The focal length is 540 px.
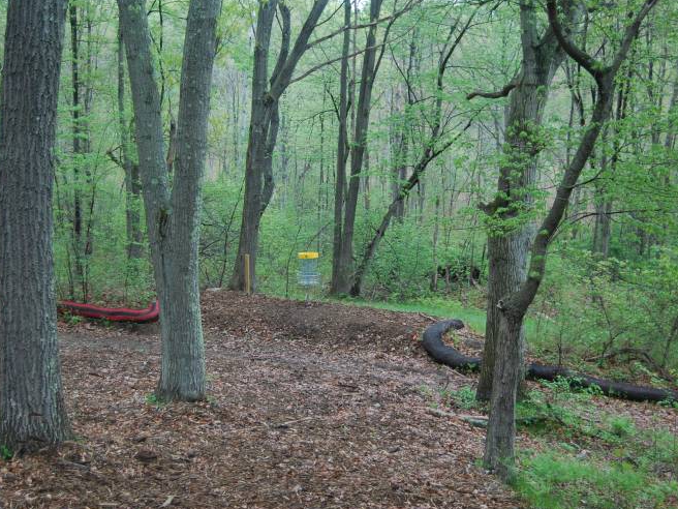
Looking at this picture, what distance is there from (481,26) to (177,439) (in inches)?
662

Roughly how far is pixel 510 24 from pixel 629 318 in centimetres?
1093

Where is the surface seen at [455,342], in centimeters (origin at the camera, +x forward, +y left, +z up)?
(1008, -215, -164)

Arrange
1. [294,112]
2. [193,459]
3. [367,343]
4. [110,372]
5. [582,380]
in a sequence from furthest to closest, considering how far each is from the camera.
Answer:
[294,112], [367,343], [582,380], [110,372], [193,459]

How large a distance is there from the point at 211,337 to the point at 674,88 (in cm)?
1814

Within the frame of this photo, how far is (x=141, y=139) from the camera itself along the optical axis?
5064 mm

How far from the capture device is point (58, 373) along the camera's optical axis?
3.78 metres

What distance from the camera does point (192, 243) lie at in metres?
5.18

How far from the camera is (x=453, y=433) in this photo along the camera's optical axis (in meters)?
6.14

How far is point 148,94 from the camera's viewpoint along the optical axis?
503 centimetres

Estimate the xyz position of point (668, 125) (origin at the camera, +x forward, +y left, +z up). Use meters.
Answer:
(4.18, -2.50, 0.98)

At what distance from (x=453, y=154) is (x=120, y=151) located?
1321 cm

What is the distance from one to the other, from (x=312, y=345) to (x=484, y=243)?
1073 centimetres

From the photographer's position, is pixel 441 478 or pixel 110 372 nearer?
pixel 441 478

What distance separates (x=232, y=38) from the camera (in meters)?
14.2

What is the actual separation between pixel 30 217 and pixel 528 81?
5.32 m

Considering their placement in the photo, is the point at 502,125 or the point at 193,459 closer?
the point at 193,459

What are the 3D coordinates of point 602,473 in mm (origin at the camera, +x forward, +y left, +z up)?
(4783, -2287, -1903)

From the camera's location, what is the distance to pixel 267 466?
4265mm

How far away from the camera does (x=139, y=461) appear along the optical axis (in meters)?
3.94

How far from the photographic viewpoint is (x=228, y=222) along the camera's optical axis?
1760 cm

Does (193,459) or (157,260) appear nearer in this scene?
(193,459)

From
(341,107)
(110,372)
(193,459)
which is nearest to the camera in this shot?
(193,459)
